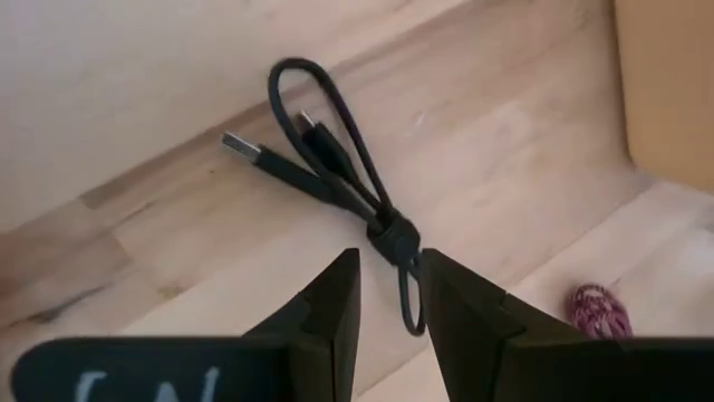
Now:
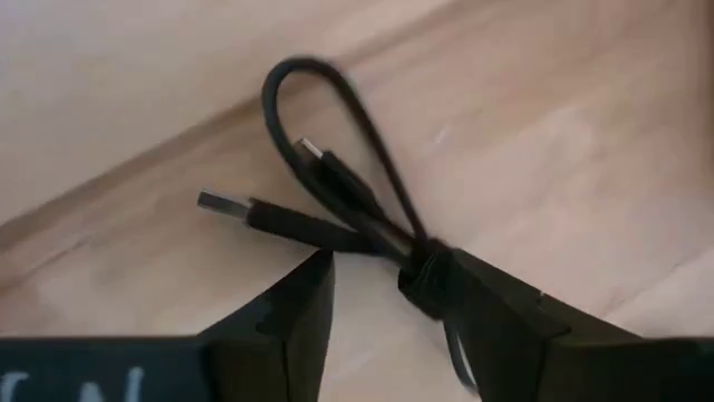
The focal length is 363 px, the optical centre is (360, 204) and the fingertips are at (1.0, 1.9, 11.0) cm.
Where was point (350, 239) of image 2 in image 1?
[330, 190]
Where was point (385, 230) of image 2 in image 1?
[357, 191]
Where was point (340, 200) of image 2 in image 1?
[322, 164]
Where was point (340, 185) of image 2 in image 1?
[326, 150]
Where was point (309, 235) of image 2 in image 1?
[301, 185]
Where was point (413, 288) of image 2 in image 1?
[378, 241]
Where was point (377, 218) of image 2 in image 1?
[350, 180]
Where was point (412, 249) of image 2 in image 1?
[377, 211]
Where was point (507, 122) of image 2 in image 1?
[463, 111]
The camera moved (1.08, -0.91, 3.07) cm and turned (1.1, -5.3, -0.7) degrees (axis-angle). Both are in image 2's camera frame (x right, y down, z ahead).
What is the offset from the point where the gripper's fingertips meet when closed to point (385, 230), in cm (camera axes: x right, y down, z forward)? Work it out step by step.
Match in image 1: (357, 191)
Lens distortion: small
Corrected for the turn = (357, 191) rotated by (-1.1, 5.3, 0.7) degrees = (391, 198)
Parallax in y = 198 - 230 = -32 px
Pixels from centre = 198 - 204 = -6 px
Depth = (focal length * move down - pixels from centre * move ahead) / parallax = (363 * (-0.91) - (-6) * 3.07) / (-32) = (-330.33 - (-18.42)) / (-32) = -311.91 / (-32) = 9.7 cm
Right of the camera = (x - centre x) * depth / focal length = (385 - 360) * 9.7 / 363 = 0.7 cm
Down from the camera = (y - centre y) * depth / focal length = (230 - 204) * 9.7 / 363 = 0.7 cm
From the fingertips = (right, down, depth) - fingertips = (0.7, 0.7, 9.7) - (1.0, 1.9, 11.0) = (-0.3, -1.2, -1.3) cm
Would the fingertips close on that exact spot? maybe
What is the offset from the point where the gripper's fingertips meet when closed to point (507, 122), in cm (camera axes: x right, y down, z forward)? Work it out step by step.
Match in image 1: (463, 111)
Lens distortion: small
Corrected for the turn = (463, 111) rotated by (-1.1, 5.3, 0.7) degrees = (501, 117)
Parallax in x = 501 - 507 = -6 px, too small to triangulate
Depth ~ 11.6 cm
Right of the camera = (x - centre x) * depth / focal length = (507 - 360) * 11.6 / 363 = 4.7 cm
Down from the camera = (y - centre y) * depth / focal length = (122 - 204) * 11.6 / 363 = -2.6 cm
From the fingertips = (right, down, depth) - fingertips = (4.7, -2.6, 11.6) - (1.0, 1.9, 11.0) = (3.7, -4.5, 0.6) cm
Would the fingertips close on that exact spot? no
